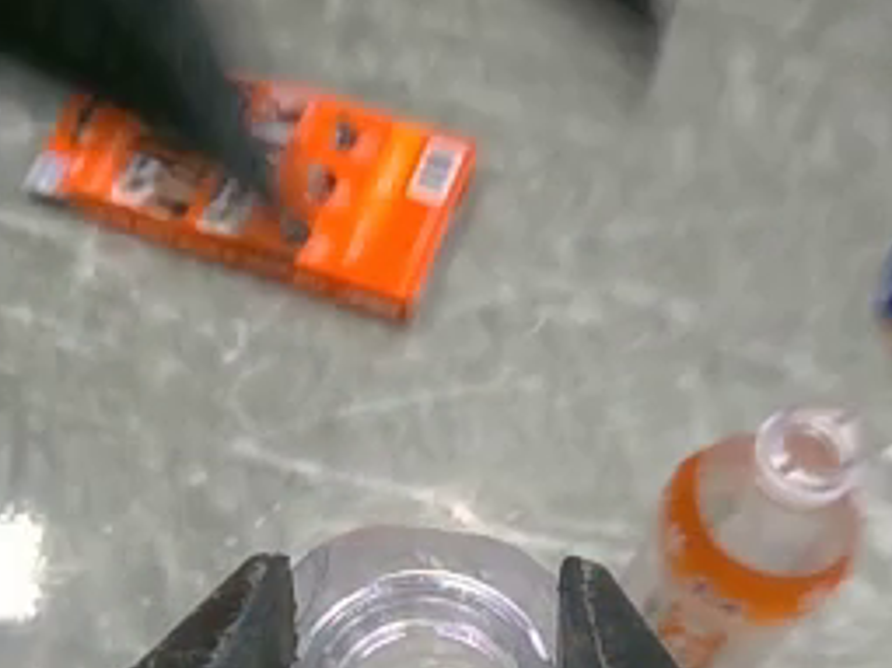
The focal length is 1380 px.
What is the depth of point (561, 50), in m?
0.759
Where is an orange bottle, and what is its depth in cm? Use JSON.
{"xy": [753, 543], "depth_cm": 42.6}
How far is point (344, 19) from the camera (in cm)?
75.4
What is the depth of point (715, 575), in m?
0.437
